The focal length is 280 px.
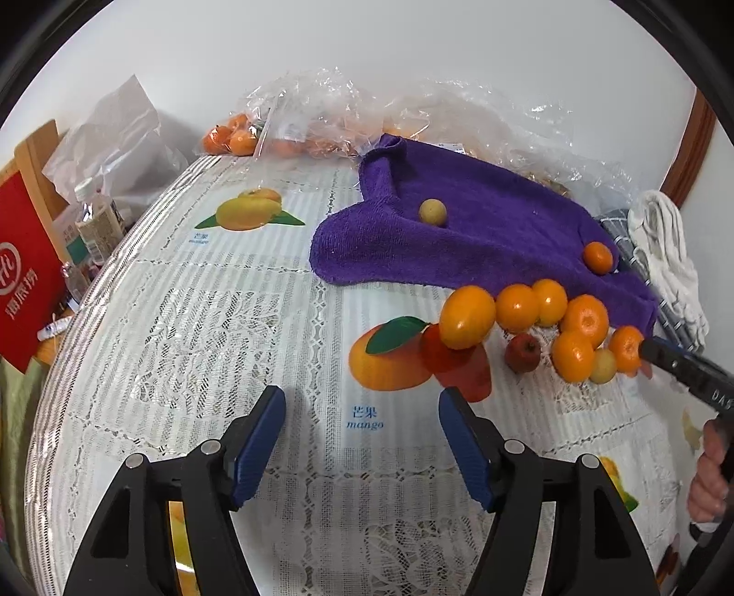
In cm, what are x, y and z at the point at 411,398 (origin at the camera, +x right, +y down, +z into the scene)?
(2.4, 4.0, 13.4)

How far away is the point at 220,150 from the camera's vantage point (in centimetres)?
27.1

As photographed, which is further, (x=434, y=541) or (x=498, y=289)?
(x=498, y=289)

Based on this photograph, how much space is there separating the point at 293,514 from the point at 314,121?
0.348 m

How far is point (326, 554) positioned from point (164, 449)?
0.085 metres

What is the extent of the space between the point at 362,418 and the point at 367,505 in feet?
0.135

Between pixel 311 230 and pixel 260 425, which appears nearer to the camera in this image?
pixel 260 425

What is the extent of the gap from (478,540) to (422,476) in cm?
4.5

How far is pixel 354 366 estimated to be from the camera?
14.1cm

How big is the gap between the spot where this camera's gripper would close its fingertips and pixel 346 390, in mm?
7

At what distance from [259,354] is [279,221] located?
0.116 metres

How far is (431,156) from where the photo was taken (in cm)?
29.1

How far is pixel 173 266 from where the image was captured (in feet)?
0.527

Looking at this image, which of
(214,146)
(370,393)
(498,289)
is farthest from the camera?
(214,146)

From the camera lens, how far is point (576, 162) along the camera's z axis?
0.932ft

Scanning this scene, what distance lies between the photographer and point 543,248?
0.814ft

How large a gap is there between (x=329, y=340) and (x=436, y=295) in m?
0.079

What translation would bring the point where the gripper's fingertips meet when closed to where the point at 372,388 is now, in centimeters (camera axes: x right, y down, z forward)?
(0.5, 0.0, 0.4)

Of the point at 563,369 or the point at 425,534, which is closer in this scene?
the point at 425,534

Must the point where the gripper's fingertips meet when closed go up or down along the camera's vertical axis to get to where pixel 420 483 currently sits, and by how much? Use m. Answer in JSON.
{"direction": "down", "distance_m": 0.039}

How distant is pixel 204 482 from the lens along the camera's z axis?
2.21 inches

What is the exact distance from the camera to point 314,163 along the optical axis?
0.904 feet

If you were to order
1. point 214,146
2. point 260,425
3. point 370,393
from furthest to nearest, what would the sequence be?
point 214,146
point 370,393
point 260,425

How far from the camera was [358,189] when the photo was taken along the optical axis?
0.252 m

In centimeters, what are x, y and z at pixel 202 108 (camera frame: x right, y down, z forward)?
(-27.3, -35.8, 32.1)

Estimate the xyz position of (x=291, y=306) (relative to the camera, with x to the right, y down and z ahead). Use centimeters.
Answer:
(-4.0, -0.7, 15.7)

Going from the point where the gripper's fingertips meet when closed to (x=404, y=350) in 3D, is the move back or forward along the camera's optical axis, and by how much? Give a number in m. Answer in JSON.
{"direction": "forward", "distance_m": 0.020}
